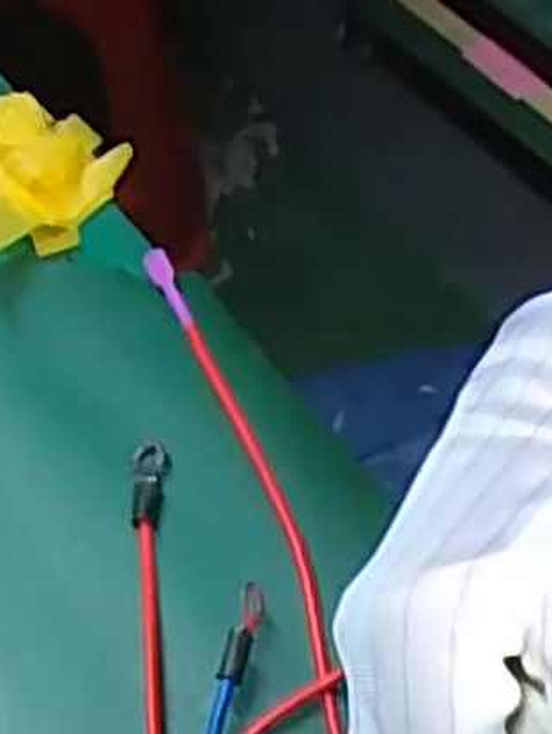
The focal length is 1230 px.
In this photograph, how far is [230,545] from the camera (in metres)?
0.352

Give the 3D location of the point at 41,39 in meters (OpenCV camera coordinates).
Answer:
(-0.192, -0.266, 1.027)

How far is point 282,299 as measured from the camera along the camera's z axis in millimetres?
1343

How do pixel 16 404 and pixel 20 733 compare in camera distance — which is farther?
pixel 16 404

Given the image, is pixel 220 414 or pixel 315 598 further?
pixel 220 414

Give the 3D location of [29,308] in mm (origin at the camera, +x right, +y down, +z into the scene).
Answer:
(-81, -19, 402)

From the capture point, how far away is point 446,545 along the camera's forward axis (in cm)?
26.2

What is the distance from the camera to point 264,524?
35.3 centimetres

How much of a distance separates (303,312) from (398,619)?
1.094 m

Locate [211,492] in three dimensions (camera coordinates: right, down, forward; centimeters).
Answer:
(-1.9, 3.7, 36.1)

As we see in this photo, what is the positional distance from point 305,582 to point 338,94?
122.4 cm

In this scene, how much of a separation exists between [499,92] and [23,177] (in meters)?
0.952

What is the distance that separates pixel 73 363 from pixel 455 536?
169 mm

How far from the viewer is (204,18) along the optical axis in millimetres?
1394

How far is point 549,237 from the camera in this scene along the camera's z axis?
1295 mm

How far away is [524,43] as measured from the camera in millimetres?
1257

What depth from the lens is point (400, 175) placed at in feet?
4.461

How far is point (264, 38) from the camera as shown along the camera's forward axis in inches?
56.35

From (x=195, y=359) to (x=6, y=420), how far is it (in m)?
0.062

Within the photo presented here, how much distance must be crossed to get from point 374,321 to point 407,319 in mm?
38

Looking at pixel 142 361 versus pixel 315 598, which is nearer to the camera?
pixel 315 598
